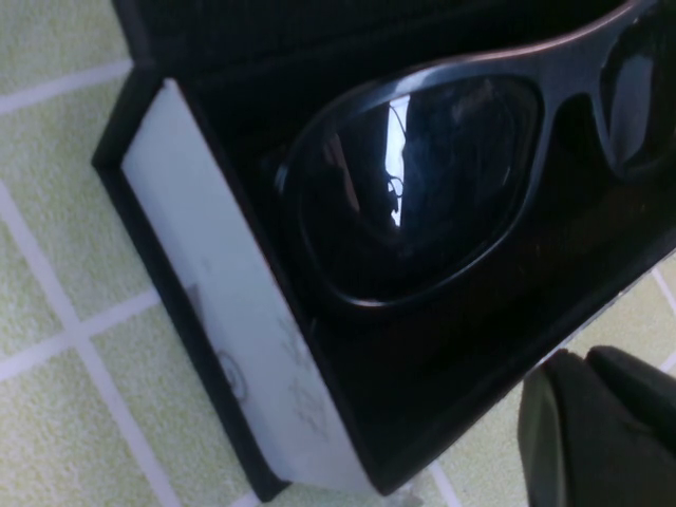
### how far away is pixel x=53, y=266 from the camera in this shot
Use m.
Close to 0.109 meters.

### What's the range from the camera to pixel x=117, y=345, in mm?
About 110 millimeters from the camera.

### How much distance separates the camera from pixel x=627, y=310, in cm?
The depth is 15.6 centimeters.

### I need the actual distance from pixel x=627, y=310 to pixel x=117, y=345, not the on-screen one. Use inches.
About 4.6 inches apart.

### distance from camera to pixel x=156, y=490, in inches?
Somewhere near 4.2 inches.

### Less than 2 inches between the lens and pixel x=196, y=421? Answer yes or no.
no

